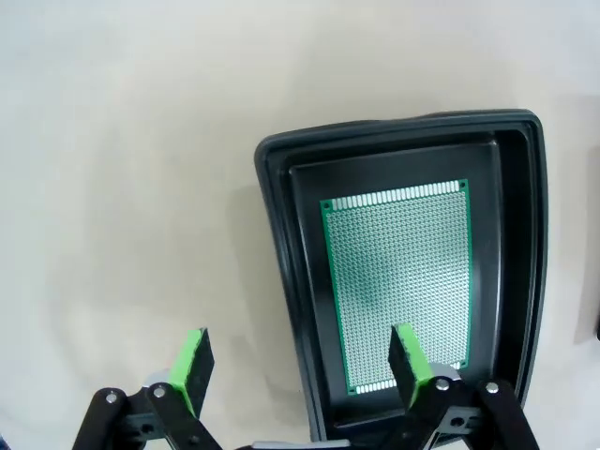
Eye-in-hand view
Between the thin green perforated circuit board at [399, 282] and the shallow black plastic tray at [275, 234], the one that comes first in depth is the shallow black plastic tray.
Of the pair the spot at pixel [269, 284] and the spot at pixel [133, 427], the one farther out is the spot at pixel [269, 284].
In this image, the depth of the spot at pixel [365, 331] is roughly 182 millimeters.
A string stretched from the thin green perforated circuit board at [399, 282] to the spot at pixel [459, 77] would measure 117 millimeters.
